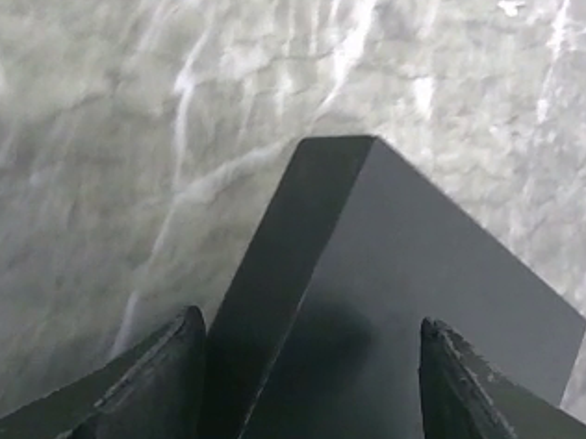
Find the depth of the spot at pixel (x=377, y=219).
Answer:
approximately 5.9 inches
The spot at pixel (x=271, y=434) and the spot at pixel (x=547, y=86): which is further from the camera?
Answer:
the spot at pixel (x=547, y=86)
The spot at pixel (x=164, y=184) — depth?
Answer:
approximately 5.9 inches
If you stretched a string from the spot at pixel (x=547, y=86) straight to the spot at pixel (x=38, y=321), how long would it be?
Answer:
approximately 6.6 inches
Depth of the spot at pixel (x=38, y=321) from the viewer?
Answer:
approximately 5.3 inches
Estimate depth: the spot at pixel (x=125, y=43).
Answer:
approximately 5.6 inches
